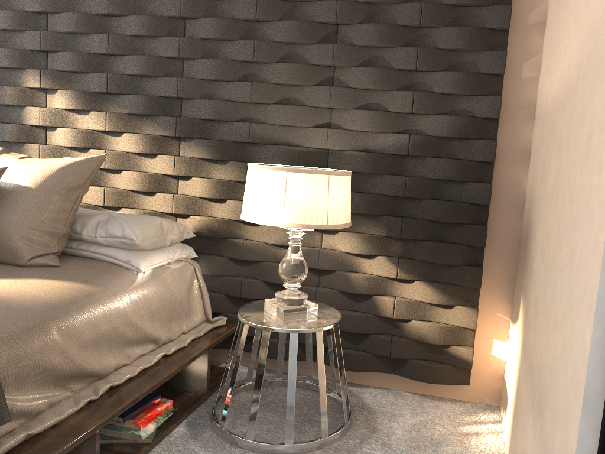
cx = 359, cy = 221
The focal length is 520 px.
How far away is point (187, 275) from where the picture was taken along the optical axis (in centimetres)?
253

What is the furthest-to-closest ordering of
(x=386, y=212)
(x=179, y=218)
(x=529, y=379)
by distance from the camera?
(x=179, y=218) → (x=386, y=212) → (x=529, y=379)

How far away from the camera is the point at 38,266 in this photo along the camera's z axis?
209 centimetres

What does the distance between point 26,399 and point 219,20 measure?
1.85 metres

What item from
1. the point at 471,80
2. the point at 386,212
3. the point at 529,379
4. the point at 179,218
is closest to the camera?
the point at 529,379

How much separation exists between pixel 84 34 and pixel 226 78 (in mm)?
851

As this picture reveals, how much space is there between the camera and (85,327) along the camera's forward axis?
181 centimetres

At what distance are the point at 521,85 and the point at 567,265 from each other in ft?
4.34

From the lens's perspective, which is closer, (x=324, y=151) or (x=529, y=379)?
(x=529, y=379)

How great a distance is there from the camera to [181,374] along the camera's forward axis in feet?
7.90

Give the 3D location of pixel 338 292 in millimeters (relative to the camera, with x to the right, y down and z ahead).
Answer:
(-108, 357, 2611)

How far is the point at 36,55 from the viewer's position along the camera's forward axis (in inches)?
110

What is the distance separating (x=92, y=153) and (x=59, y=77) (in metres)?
0.44

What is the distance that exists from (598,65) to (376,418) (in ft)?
5.77

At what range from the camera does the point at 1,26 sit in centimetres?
279

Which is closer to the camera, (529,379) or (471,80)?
(529,379)

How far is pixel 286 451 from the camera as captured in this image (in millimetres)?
2016

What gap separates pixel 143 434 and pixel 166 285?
635 millimetres

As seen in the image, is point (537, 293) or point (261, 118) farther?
point (261, 118)

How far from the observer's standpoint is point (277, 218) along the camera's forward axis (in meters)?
1.97

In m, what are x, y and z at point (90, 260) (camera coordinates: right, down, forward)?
(-1.18, 0.17, 2.27)

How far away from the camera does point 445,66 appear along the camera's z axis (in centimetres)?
241

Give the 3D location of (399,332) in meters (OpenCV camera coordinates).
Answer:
(0.20, 0.55, 2.59)
